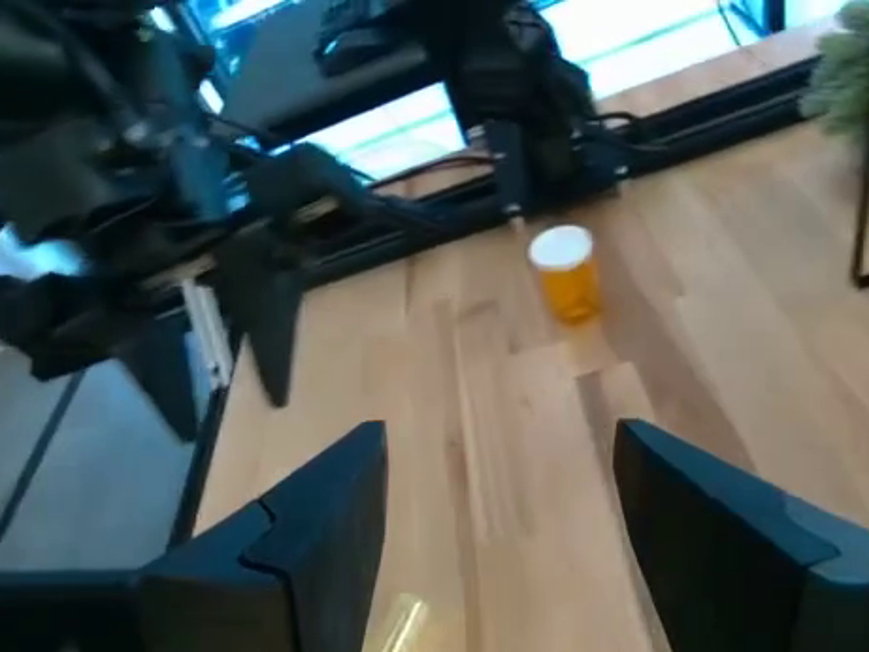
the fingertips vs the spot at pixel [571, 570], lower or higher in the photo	higher
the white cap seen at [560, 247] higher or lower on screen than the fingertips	higher
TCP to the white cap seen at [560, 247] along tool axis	13.9 inches
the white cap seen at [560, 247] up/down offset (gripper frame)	1.5 inches down
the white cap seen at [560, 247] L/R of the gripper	right
